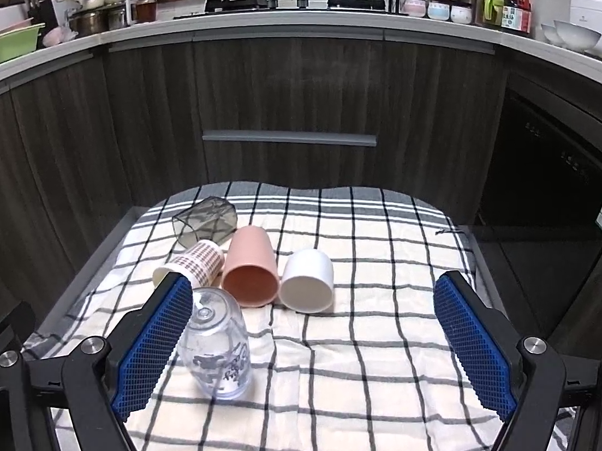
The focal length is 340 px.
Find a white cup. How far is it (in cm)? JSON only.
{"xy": [308, 279], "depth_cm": 39.0}
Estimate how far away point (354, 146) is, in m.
1.103
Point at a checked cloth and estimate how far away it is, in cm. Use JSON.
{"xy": [362, 381], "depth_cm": 32.6}
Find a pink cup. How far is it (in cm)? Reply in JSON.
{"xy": [250, 264], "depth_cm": 39.5}
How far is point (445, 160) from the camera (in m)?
1.093
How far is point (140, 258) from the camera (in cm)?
48.9
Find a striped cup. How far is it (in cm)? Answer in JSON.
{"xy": [194, 267], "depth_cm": 40.1}
